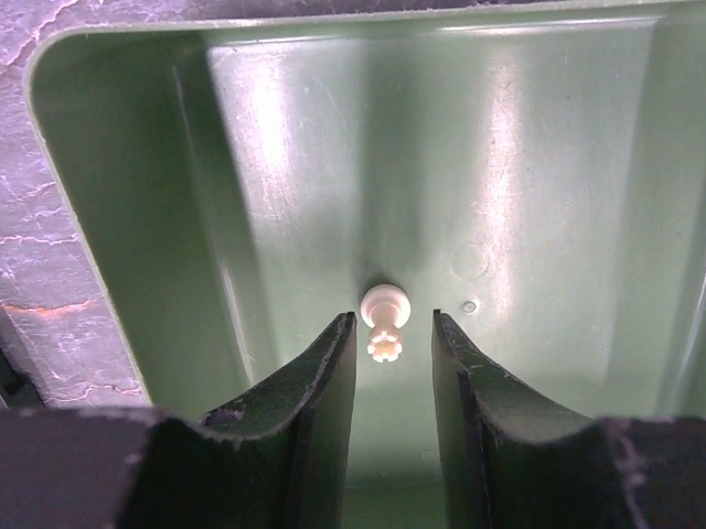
<question>Is the surface at 314,52 nearer the camera than the surface at 417,482 is?
a. Yes
b. No</question>
<answer>a</answer>
<question>Any idea how far the surface at 62,273 is from the surface at 417,482?
a. 167 millimetres
b. 82 millimetres
c. 41 millimetres
d. 339 millimetres</question>
<answer>a</answer>
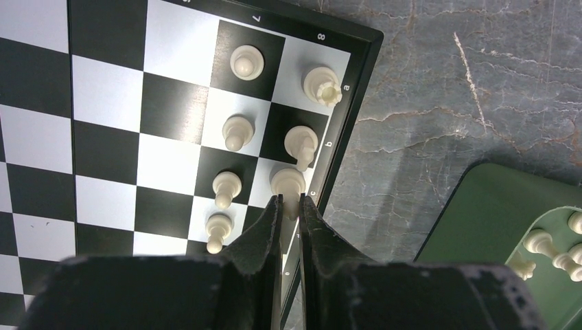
<question>Is the surface at 548,271 nearer the camera than the surface at 250,145 is?
a. Yes
b. No</question>
<answer>b</answer>
<question>Any idea how far the surface at 548,271 is from the surface at 460,163?
a. 143 millimetres
b. 210 millimetres</question>
<answer>a</answer>
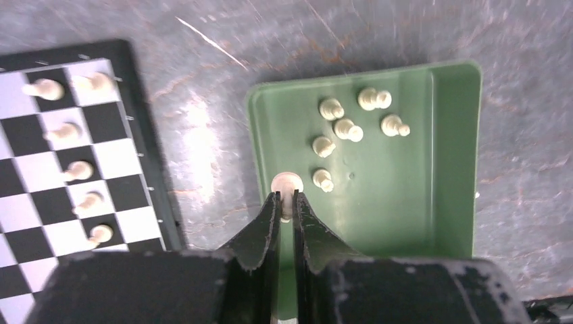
<question>Any idea how far the surface at 126,203 is from the surface at 514,44?
a. 396 millimetres
b. 244 millimetres</question>
<answer>a</answer>
